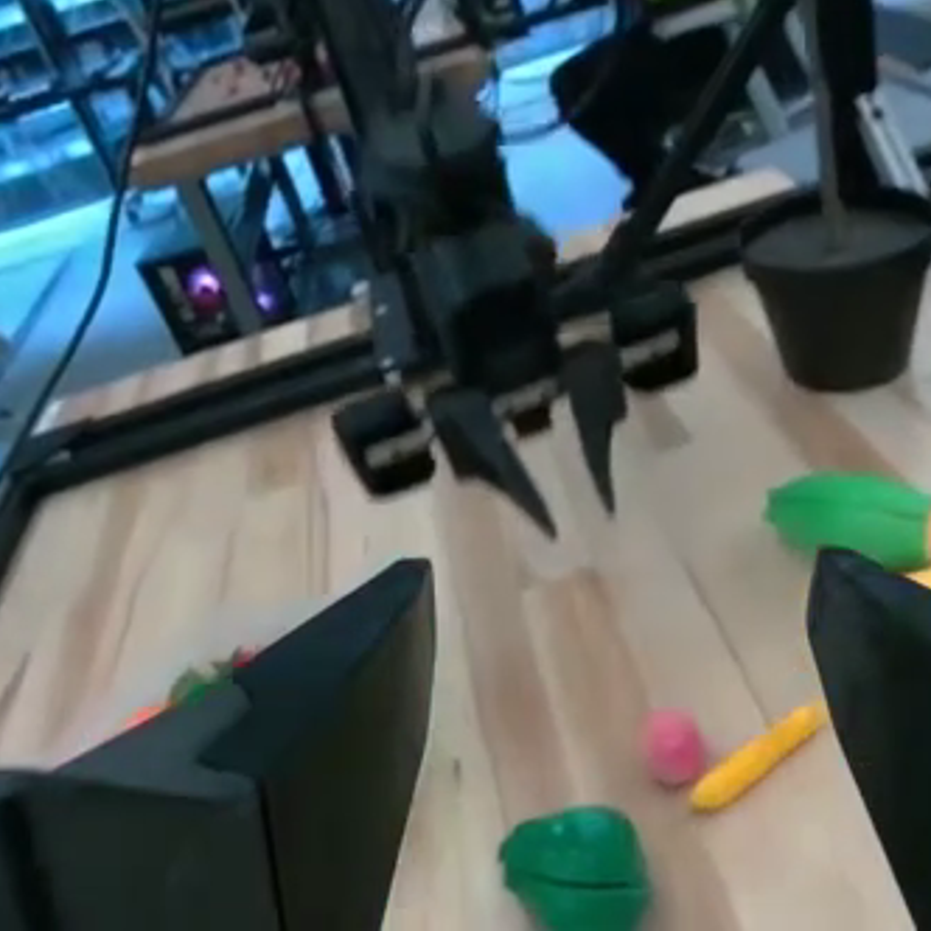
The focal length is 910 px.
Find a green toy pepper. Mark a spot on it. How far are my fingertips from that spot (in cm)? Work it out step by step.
Where the fingertips would meet: at (617, 595), depth ≈ 11.0 cm
Green toy pepper: at (570, 851), depth ≈ 32.5 cm
Forward = object depth - fingertip depth = 32.5 - 11.0 = 21.5 cm
Right of the fingertips ≈ 0.3 cm
Down from the fingertips ≈ 13.0 cm
Distance = √(forward² + right² + down²) = √(21.5² + 0.3² + 13.0²) = 25.1 cm
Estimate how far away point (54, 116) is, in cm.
386.8
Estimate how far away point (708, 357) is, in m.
0.664
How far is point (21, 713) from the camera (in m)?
0.528
